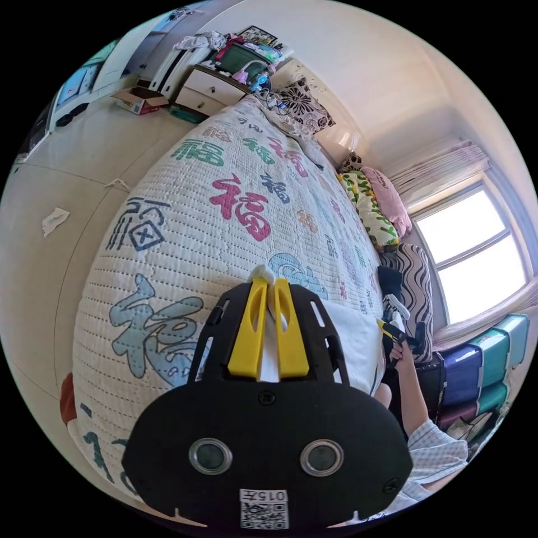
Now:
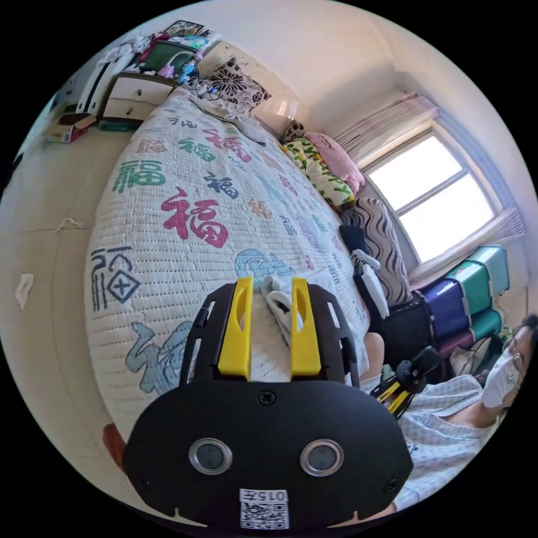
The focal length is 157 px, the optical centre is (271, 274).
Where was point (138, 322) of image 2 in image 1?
[143, 276]
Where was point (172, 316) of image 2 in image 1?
[183, 285]
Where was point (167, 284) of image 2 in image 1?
[192, 252]
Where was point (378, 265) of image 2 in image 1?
[408, 316]
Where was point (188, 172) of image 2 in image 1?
[246, 165]
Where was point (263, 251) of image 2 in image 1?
[301, 261]
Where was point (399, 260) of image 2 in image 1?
[429, 317]
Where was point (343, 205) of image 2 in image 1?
[386, 247]
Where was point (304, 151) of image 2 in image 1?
[358, 184]
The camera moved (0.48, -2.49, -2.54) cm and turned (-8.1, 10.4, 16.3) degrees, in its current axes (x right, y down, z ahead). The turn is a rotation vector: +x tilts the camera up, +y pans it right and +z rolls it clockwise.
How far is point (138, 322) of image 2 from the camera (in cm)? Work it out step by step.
Same point in image 1: (143, 276)
Lens distortion: too large to triangulate
Depth ≈ 11.1 cm
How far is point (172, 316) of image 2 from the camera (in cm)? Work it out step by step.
Same point in image 1: (183, 285)
Lens distortion: too large to triangulate
Depth ≈ 13.7 cm
